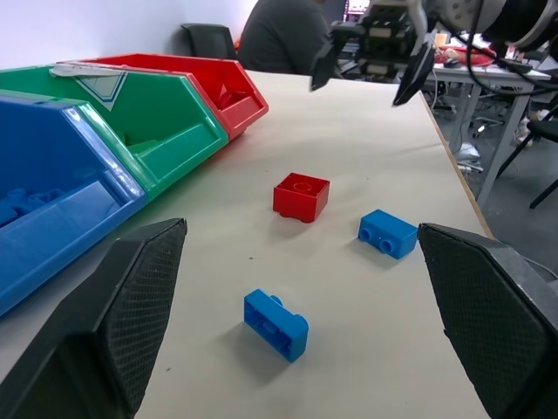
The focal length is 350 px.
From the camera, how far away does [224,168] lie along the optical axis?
0.32m

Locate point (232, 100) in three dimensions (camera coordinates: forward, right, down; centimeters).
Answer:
(38.0, -5.0, -12.3)

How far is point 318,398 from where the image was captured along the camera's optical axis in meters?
0.13

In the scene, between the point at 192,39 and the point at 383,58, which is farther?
the point at 192,39

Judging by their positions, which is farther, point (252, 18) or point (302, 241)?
point (252, 18)

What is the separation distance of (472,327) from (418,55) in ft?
0.96

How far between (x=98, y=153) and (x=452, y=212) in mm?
253

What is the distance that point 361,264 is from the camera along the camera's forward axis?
20.8 centimetres

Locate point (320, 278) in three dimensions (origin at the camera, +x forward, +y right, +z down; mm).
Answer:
(195, 24, 38)

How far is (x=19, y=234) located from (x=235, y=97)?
0.941 feet

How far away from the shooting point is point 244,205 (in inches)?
10.38

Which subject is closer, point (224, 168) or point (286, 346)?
point (286, 346)

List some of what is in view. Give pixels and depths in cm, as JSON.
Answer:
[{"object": "seated person", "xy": [284, 37], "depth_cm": 113.9}]

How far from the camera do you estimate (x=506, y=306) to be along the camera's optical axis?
0.07 meters

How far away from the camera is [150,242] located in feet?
0.25

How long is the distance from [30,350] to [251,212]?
0.20m

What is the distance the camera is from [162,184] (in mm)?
224

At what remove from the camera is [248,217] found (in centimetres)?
24.9
